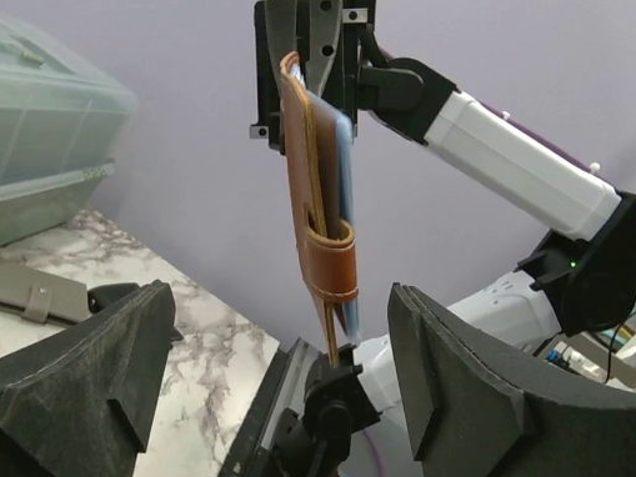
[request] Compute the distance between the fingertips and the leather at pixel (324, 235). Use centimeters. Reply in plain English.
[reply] Straight-line range from the fingertips to the leather at pixel (324, 235): 2.7cm.
